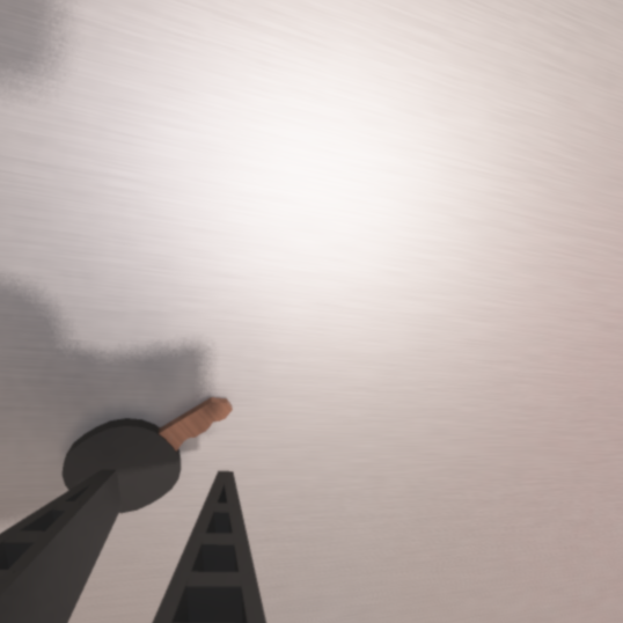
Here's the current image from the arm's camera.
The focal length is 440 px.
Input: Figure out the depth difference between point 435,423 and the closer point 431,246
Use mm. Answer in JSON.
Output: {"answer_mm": 26}
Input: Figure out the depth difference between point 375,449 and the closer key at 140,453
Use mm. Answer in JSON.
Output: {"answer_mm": 26}
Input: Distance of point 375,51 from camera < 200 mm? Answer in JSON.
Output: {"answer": true}
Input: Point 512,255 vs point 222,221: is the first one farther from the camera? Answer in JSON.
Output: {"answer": true}
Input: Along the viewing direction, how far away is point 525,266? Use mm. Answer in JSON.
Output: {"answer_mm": 125}
